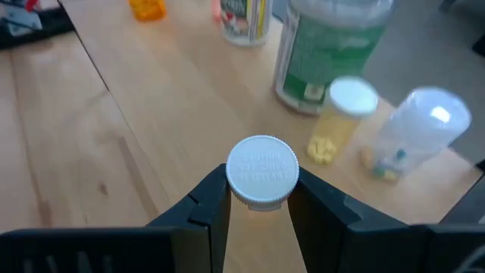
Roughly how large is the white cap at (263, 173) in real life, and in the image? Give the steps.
Real size ≈ 2.6 cm
Endpoints: (231, 149), (289, 193)
Size in the image = √((289 - 231)² + (193 - 149)²) = 73 px
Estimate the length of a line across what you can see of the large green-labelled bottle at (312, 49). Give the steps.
Real size ≈ 5.6 cm
Endpoints: (280, 43), (366, 60)
Size in the image = √((366 - 280)² + (60 - 43)²) = 88 px
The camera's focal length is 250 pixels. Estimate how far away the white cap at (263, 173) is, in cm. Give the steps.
Distance = focal length × real size / size in the image = 250 × 2.6 / 73 = 8.9 cm
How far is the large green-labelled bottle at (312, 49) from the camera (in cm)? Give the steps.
Distance = focal length × real size / size in the image = 250 × 5.6 / 88 = 15.9 cm
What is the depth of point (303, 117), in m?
0.203
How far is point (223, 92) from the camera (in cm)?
21.5
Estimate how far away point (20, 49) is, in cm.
45.7
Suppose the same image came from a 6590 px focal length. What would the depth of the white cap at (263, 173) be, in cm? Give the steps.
Distance = focal length × real size / size in the image = 6590 × 2.6 / 73 = 234.7 cm
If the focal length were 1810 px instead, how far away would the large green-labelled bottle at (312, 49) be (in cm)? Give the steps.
Distance = focal length × real size / size in the image = 1810 × 5.6 / 88 = 115.2 cm
